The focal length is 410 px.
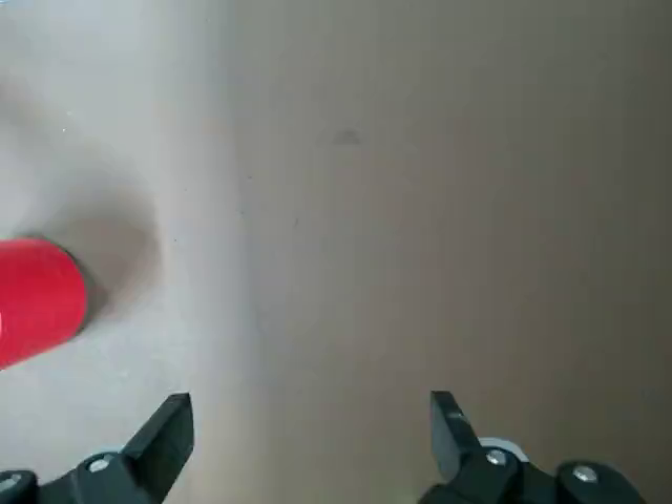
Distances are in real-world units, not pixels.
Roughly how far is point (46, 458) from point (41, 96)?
1.934ft

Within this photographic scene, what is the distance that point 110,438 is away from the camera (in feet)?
2.198

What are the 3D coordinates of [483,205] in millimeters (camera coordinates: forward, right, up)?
(615, 221, 74)

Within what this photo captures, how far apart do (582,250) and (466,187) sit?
202 millimetres

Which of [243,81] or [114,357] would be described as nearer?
[243,81]

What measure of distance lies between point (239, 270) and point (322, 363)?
0.648ft

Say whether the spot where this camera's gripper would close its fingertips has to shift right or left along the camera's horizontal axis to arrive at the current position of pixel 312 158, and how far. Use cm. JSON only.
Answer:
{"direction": "left", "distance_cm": 2.9}

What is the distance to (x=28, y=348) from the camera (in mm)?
547

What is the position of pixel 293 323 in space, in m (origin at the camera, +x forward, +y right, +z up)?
(0.642, -0.069, -0.111)

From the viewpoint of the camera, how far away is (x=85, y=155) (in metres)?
0.628

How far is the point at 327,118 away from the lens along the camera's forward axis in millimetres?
610

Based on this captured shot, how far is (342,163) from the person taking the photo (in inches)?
24.24

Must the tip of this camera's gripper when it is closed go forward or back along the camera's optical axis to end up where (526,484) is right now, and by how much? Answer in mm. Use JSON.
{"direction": "back", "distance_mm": 62}

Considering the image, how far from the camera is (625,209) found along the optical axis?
0.609m

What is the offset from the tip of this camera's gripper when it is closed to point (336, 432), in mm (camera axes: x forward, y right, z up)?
(500, 7, -234)

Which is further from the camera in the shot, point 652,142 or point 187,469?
point 187,469

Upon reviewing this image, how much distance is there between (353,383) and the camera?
0.648 meters

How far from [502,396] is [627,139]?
1.423ft

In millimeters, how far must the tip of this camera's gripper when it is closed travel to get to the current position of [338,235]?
478

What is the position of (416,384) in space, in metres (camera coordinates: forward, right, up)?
(0.644, 0.125, -0.208)

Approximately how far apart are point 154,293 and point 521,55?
0.666 m

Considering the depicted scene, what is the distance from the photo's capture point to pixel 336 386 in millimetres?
649

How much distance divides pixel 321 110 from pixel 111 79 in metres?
0.325

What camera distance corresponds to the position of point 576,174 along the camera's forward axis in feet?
1.991
